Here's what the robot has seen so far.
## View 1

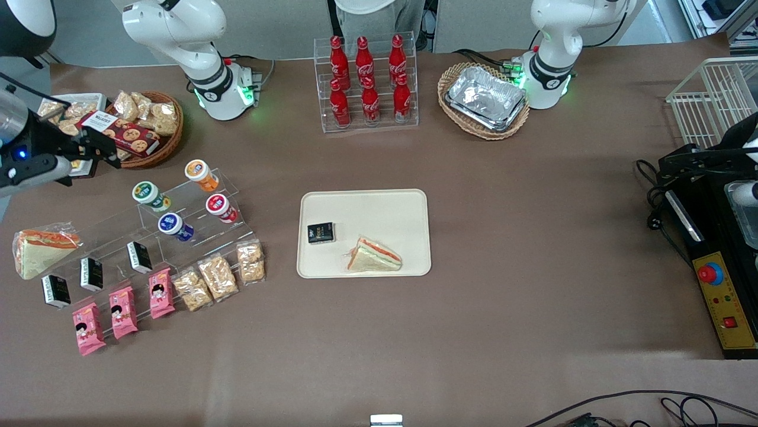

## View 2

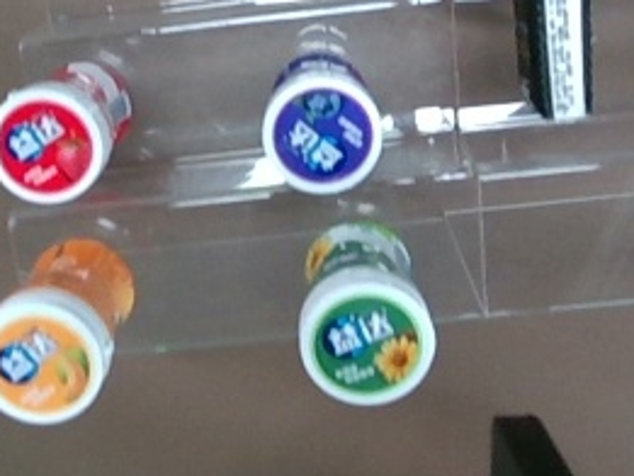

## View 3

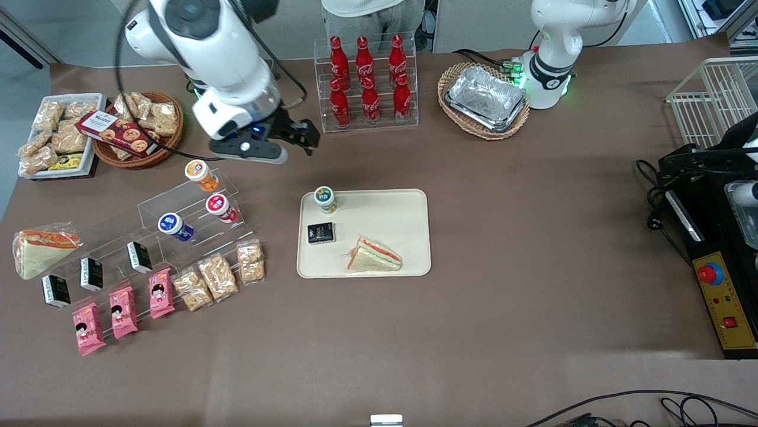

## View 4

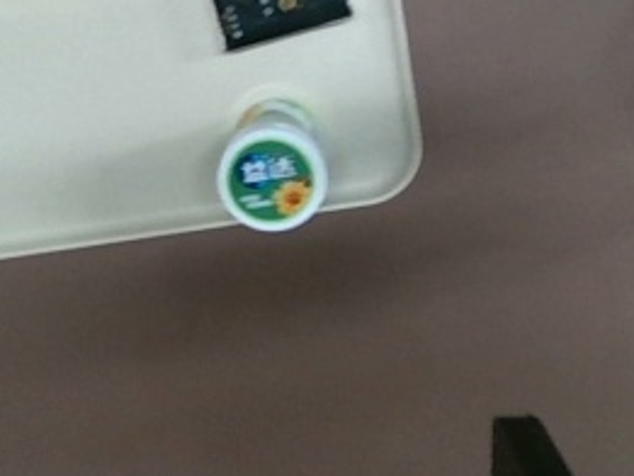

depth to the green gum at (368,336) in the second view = 38.8 cm.
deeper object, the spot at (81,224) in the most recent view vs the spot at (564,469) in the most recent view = The spot at (81,224) in the most recent view.
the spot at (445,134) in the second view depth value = 59.2 cm.
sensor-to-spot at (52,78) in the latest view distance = 54.0 cm.
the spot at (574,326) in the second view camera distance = 64.2 cm.
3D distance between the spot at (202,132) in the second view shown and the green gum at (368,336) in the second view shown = 25.0 cm.
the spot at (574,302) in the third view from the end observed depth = 63.6 cm.
